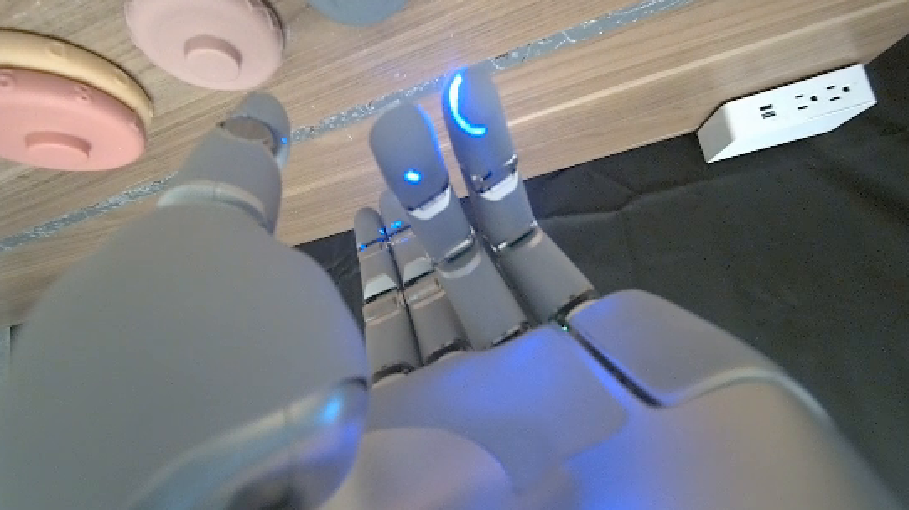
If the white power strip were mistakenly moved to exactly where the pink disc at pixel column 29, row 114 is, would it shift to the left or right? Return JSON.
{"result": "left"}
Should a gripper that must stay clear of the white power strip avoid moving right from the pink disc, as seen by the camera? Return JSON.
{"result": "yes"}
